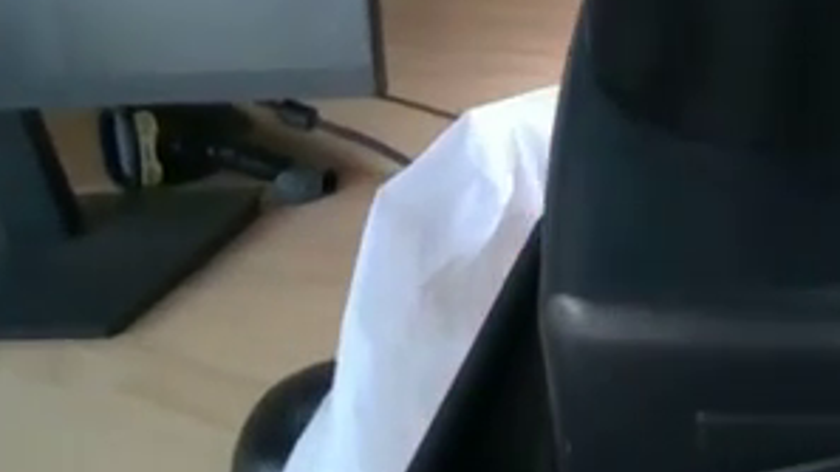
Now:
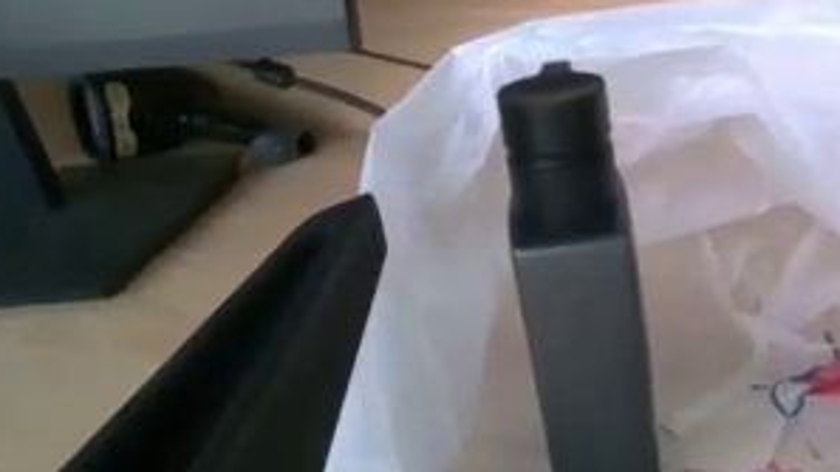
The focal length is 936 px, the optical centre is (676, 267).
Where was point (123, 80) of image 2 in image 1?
[152, 110]
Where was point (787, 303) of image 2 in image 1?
hidden
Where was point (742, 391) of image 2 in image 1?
out of view
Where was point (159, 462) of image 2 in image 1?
on the gripper
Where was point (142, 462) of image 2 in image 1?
on the gripper
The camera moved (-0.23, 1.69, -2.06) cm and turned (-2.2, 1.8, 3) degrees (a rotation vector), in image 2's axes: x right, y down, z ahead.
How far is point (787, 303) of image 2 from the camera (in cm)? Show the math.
Same point in image 1: hidden, so can't triangulate
Estimated depth ≈ 39.2 cm
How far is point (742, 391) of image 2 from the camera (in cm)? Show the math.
Same point in image 1: out of view, so can't triangulate
Estimated depth ≈ 35.7 cm
